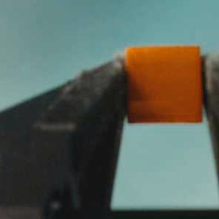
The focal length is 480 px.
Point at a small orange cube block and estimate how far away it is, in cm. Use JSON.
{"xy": [163, 83], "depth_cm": 13.8}
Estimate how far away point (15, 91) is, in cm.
30.9
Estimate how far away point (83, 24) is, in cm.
31.1
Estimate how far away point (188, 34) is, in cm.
30.7
